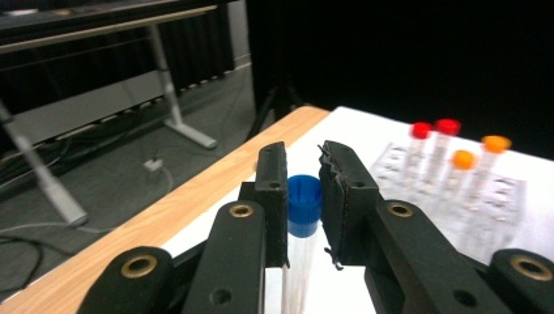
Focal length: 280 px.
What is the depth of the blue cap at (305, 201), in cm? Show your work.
Physical size: about 2.1 cm
Edges: (305, 174), (305, 237)
Apparent size = 237 - 174 = 63 px
Depth = focal length * physical size / apparent size = 280 * 2.1 / 63 = 9.3 cm
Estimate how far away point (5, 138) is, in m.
1.602
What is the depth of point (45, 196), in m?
1.375
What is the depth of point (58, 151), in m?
1.648
